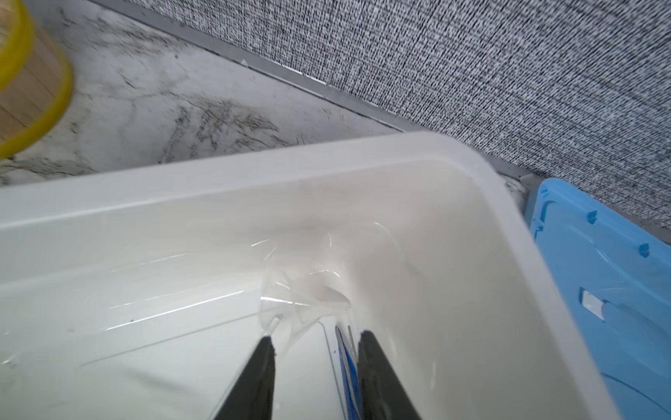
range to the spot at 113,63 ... 26.7 cm
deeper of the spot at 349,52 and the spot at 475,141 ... the spot at 475,141
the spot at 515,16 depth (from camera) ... 26.0 cm
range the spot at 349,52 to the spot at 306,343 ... 30.8 cm
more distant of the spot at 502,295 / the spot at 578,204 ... the spot at 578,204
